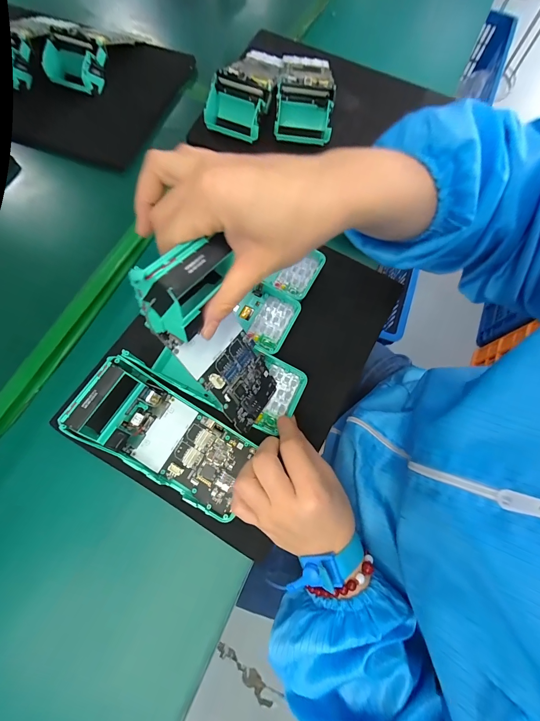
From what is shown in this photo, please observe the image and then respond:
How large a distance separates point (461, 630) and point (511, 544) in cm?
6.8

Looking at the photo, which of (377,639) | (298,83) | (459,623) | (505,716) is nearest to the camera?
(505,716)

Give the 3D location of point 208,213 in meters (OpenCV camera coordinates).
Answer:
(-0.034, -0.082, 0.168)

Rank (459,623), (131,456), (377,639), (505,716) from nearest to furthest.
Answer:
(505,716) < (459,623) < (377,639) < (131,456)

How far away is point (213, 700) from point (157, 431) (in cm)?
178.7

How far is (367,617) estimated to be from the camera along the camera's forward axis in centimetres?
23.7

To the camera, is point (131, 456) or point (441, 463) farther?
point (131, 456)

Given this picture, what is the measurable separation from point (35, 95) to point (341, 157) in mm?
494

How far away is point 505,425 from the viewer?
0.203 meters

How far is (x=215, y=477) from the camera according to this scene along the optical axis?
0.284m

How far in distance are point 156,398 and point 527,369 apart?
30.3 cm

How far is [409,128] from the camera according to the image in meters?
0.217

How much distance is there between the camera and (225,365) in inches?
10.43

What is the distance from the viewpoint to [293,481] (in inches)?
9.48

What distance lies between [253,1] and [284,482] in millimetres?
941

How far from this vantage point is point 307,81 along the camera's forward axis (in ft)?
1.179

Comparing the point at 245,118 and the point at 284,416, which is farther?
the point at 245,118

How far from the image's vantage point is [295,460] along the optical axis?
0.246 metres

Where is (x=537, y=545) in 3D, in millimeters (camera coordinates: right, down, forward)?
(137, 95, 154)

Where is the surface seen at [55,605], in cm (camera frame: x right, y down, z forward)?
(-54.9, 62.7, 76.9)

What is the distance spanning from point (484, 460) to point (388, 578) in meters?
0.161

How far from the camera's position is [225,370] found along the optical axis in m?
0.265

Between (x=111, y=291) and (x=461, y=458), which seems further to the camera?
(x=111, y=291)
